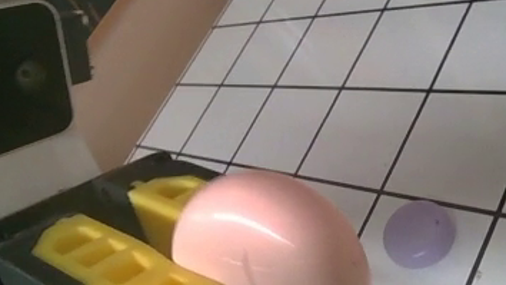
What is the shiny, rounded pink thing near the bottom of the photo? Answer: It is a smooth, glossy pink object shaped like an egg or a ball, though its exact identity isn't clear.
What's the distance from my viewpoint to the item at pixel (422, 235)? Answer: 381 millimeters
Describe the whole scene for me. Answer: A gripper with yellow and black parts reaches in from the lower left, right beside a glossy pink rounded object. Beyond it is a white surface marked with a grid of dark lines, where a small round purple item sits. A dark device with a pale edge is partly visible in the upper left, next to a brownish area.
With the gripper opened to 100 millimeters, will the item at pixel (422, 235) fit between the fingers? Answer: Yes
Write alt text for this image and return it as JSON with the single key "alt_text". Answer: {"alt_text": "A yellow and black gripper next to a shiny pink rounded object, with a round purple item on a white surface with dark grid lines."}
